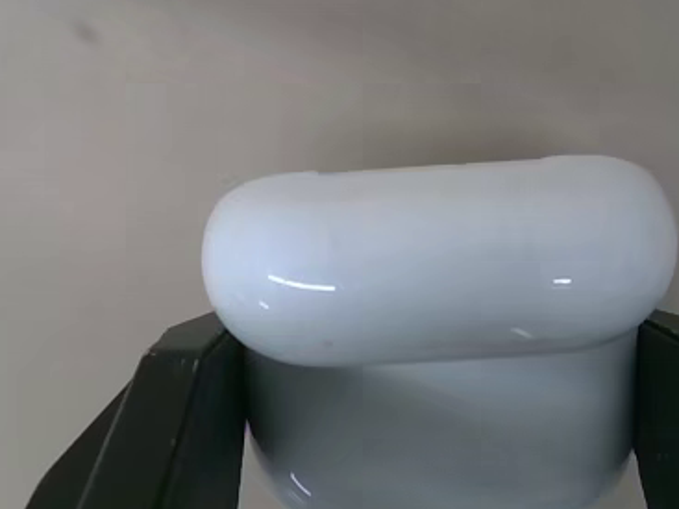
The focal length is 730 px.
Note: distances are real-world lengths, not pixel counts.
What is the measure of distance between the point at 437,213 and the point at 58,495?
4.6 centimetres

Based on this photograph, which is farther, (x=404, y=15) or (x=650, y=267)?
(x=404, y=15)

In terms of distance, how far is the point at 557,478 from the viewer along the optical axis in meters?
0.089

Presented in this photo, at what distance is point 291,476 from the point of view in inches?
3.61

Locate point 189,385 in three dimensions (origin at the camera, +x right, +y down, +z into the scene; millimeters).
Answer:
(-15, 14, 74)

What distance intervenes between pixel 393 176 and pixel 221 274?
0.072 feet

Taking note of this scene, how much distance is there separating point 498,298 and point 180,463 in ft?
0.115

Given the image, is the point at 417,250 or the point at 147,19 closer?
the point at 417,250

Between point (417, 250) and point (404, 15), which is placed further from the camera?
point (404, 15)

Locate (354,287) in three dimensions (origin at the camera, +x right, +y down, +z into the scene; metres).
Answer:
(0.002, 0.004, 0.074)

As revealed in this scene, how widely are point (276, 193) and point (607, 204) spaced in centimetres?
3.5

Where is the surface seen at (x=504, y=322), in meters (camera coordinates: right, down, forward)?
(0.017, 0.007, 0.075)

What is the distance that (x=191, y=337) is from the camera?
0.085 meters

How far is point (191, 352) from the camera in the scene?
0.080m

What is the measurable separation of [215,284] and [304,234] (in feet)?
0.039

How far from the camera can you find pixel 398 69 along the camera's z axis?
10.4 cm

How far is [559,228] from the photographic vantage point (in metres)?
0.074

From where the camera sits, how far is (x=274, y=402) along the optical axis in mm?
88

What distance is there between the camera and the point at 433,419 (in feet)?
0.281

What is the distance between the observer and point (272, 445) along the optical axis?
9.1cm

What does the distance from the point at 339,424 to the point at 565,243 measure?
0.035m
